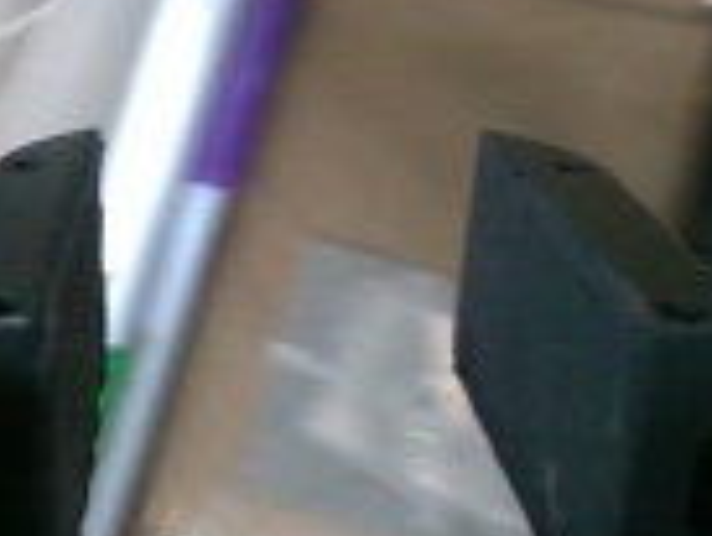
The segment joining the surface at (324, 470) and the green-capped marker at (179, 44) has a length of 9 cm.
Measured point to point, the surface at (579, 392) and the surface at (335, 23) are 16 cm apart.
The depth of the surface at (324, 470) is 22 cm.
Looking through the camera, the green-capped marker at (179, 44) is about 20 cm away.
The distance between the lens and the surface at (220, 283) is 23 cm.
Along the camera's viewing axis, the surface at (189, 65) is 20 cm out.
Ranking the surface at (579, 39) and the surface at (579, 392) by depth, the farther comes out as the surface at (579, 39).
